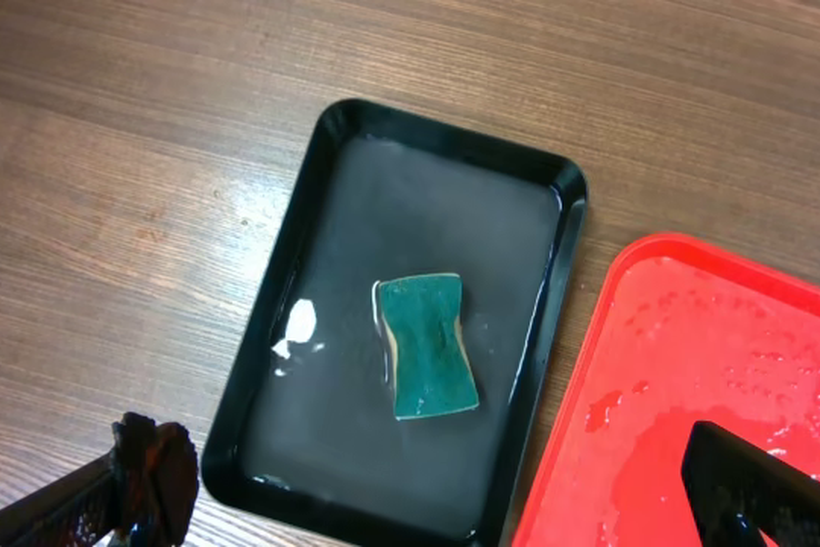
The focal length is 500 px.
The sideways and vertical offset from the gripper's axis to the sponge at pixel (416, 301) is 1.5 cm to the left and 8.5 cm down.
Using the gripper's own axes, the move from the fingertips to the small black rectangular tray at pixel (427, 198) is 0.9 cm to the left, 3.6 cm down and 27.7 cm forward.
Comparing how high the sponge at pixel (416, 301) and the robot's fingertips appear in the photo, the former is higher.
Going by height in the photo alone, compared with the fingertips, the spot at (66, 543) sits lower.
